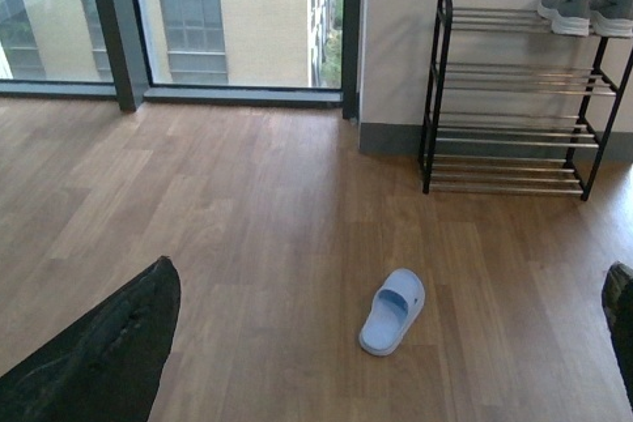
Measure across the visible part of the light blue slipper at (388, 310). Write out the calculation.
Physical size ≈ 8.6 cm
Opposite edges: (373, 300), (410, 325)
Apparent size = √((410 − 373)² + (325 − 300)²) = 45 px
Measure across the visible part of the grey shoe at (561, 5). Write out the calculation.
Physical size ≈ 12.5 cm
Opposite edges: (538, 5), (587, 7)
Apparent size = √((587 − 538)² + (7 − 5)²) = 49 px
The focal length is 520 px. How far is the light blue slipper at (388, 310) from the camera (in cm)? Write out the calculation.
Depth = focal length × physical size / apparent size = 520 × 8.6 / 45 = 99.4 cm
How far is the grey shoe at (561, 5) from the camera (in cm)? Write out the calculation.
Depth = focal length × physical size / apparent size = 520 × 12.5 / 49 = 132.7 cm
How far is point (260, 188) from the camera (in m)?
1.406
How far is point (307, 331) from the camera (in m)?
0.988
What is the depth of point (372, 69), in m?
1.465
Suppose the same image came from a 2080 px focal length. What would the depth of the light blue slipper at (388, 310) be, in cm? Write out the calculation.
Depth = focal length × physical size / apparent size = 2080 × 8.6 / 45 = 397.5 cm
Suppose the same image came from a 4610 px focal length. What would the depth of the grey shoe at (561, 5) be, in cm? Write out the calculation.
Depth = focal length × physical size / apparent size = 4610 × 12.5 / 49 = 1176.0 cm
